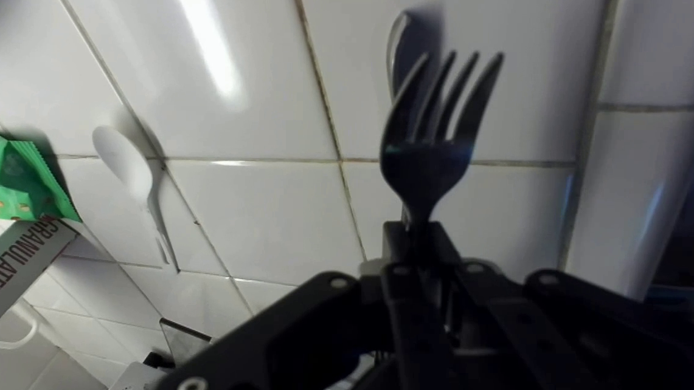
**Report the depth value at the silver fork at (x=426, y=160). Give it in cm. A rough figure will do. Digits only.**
14

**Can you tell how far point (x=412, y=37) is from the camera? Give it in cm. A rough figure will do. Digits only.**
16

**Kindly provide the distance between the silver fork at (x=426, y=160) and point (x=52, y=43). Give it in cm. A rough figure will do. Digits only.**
19

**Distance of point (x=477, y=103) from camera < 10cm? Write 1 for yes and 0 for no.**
0

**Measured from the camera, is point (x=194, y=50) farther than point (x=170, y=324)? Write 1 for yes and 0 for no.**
0

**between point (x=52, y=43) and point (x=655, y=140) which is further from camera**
point (x=52, y=43)

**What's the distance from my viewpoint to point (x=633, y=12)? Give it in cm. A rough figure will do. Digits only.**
14

